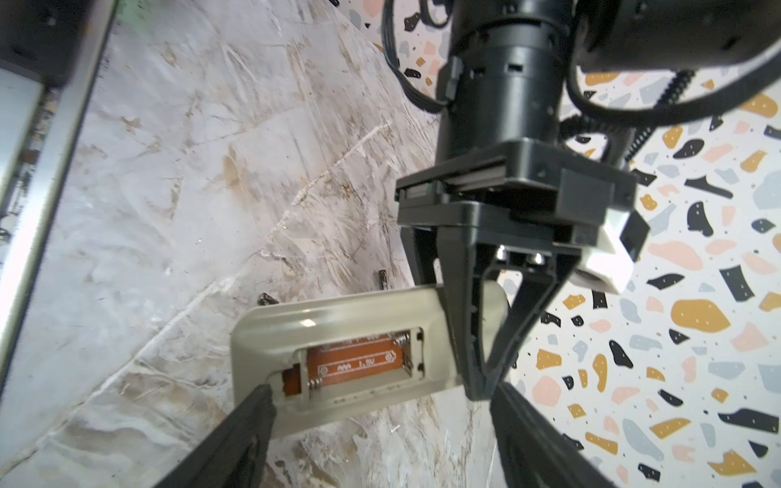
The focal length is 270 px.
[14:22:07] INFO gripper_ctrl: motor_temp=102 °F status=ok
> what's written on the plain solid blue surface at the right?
that surface isn't plain blue, it's white with multicoloured terrazzo-style speckles, and there's no writing to be seen on it.
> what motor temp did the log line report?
102 °F
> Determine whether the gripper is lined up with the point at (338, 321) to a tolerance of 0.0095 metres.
No
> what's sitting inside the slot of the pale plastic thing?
an orange battery
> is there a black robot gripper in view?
yes, there is
